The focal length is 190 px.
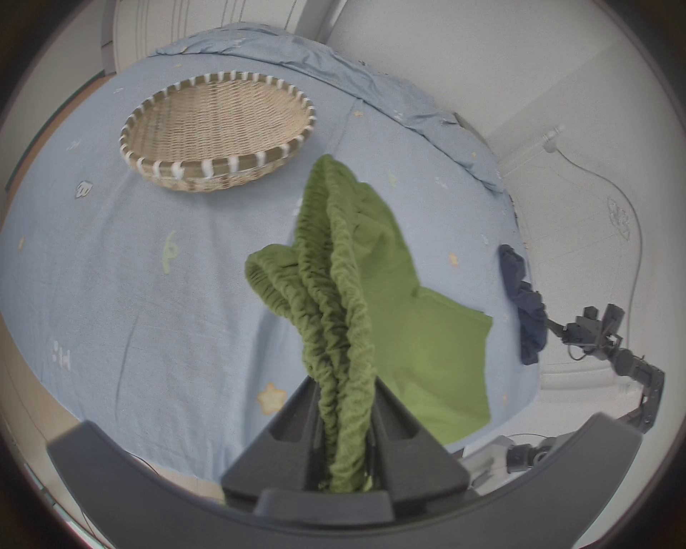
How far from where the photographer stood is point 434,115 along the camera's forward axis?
519mm

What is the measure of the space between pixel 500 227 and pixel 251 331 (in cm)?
89.5

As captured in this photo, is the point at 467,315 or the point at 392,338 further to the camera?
the point at 467,315

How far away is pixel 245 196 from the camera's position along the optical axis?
22.5 centimetres

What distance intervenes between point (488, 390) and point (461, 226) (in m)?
0.434

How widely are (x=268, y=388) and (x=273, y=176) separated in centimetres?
28.7

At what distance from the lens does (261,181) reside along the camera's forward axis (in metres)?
0.239

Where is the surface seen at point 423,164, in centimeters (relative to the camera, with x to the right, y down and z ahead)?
(23.0, -31.2, 45.3)

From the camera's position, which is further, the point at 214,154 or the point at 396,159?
the point at 396,159

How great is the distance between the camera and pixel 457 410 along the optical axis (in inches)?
9.77

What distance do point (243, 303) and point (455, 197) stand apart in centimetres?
59.5

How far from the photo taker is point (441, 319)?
0.979ft

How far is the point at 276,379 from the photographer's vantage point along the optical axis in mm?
188

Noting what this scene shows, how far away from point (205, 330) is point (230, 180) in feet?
0.557

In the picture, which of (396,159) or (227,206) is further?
(396,159)

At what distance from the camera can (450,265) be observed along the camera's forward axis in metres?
0.370

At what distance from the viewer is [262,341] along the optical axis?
0.631ft

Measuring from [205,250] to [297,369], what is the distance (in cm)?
18.0

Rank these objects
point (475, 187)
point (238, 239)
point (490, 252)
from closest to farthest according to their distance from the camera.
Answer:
point (238, 239), point (490, 252), point (475, 187)

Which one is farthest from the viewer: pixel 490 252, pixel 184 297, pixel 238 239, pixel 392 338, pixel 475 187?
pixel 475 187

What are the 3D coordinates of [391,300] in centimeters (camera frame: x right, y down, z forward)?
(6.9, 3.7, 25.6)

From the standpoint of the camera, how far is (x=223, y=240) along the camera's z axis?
201 millimetres

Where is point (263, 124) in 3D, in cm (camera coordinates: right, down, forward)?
(-13.9, -26.5, 25.6)
